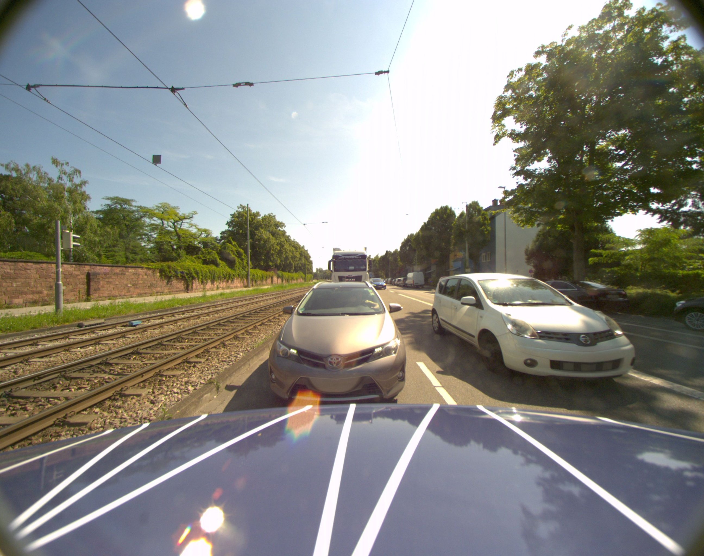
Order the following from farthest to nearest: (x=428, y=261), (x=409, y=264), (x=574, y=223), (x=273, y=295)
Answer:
(x=409, y=264), (x=428, y=261), (x=273, y=295), (x=574, y=223)

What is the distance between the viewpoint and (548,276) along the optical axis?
67.8 ft

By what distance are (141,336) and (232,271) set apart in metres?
23.8

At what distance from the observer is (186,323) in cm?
920

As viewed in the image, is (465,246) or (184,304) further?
(465,246)

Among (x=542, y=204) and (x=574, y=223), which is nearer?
(x=542, y=204)

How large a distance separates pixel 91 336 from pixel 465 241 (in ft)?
112

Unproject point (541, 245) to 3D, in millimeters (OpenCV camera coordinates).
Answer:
(15289, -2889, 20112)

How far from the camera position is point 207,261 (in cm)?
2616

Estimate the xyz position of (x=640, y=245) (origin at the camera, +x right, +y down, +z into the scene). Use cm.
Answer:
(1773, -217, 1528)

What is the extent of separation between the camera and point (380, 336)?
326 centimetres

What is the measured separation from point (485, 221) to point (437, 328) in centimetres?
2815

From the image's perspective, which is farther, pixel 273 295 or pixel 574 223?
pixel 273 295

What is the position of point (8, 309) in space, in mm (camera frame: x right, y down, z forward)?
(-14442, 1180, 10340)

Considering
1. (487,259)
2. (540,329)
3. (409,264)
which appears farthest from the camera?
(409,264)

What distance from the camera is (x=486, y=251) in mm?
33254

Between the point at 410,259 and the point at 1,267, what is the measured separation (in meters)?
59.2

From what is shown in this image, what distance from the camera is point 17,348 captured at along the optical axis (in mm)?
5729

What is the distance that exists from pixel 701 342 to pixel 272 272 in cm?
4818

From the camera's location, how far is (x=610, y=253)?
15.8 metres

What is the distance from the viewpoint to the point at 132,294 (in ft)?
53.0

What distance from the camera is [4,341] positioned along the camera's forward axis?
608 centimetres

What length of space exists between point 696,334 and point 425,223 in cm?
3681
